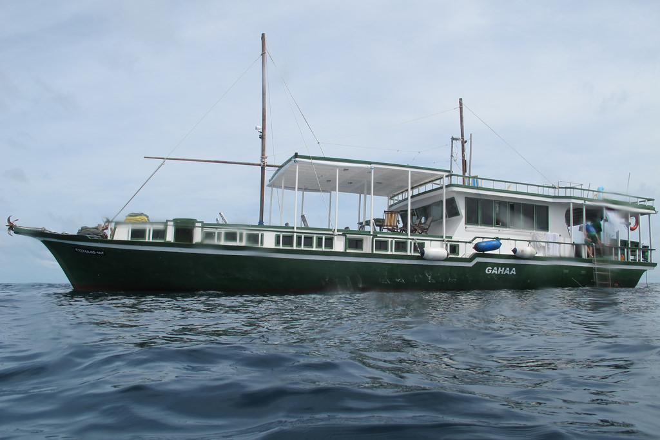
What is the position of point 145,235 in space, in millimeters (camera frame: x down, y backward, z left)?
(461, -12758, 5504)

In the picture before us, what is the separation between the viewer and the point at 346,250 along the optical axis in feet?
45.6

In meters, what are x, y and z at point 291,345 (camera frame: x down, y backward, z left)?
(1.57, -5.36, 0.49)

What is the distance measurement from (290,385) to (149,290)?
410 inches

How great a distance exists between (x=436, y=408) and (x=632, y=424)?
1.35m

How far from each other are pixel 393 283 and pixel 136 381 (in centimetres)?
1111

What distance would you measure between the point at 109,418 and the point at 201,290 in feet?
33.4

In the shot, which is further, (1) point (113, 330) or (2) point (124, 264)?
(2) point (124, 264)

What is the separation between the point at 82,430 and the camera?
112 inches

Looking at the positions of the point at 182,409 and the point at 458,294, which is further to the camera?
the point at 458,294

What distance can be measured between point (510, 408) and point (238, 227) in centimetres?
1086

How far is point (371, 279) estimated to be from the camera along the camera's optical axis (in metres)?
14.0

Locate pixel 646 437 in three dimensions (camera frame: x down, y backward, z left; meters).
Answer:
(1.43, -2.82, -2.09)

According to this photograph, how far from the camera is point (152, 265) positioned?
12.6 metres

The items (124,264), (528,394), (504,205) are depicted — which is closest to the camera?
(528,394)

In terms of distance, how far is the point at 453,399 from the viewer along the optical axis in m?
3.46

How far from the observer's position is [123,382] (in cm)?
385

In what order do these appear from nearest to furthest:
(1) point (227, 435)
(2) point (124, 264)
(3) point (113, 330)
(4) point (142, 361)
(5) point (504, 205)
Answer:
(1) point (227, 435) → (4) point (142, 361) → (3) point (113, 330) → (2) point (124, 264) → (5) point (504, 205)

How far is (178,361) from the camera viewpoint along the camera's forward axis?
180 inches

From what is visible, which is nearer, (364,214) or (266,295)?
(266,295)

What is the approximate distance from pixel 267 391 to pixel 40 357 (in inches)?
119

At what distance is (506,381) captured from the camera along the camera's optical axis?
401cm

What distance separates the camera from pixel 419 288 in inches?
574
